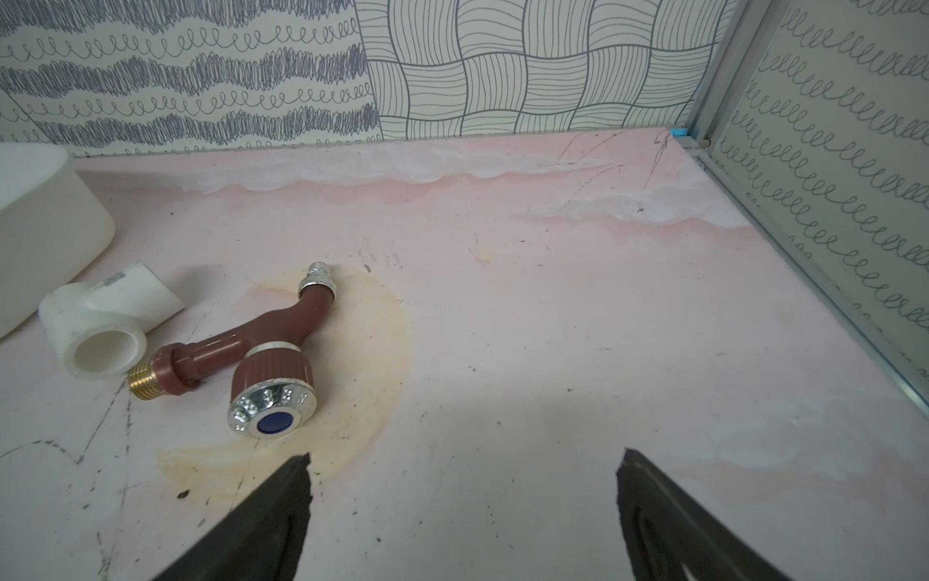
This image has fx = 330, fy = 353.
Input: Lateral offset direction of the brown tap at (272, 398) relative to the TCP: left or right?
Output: left
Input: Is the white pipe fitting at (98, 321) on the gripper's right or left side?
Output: left
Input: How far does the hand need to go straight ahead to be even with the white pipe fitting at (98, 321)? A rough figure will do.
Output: around 0.09 m
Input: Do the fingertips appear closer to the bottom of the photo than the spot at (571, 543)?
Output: no
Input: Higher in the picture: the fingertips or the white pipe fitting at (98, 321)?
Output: the white pipe fitting at (98, 321)
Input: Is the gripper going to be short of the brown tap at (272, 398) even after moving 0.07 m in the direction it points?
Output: no
